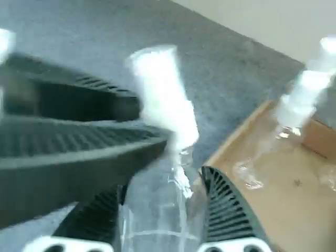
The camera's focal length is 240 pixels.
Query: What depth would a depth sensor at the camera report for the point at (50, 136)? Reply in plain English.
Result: In this image, the depth of the point at (50, 136) is roughly 2.5 inches.
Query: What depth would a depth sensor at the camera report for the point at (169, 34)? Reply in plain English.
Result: In this image, the depth of the point at (169, 34) is roughly 17.5 inches.
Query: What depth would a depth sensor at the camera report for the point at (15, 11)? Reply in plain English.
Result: In this image, the depth of the point at (15, 11) is roughly 18.2 inches.
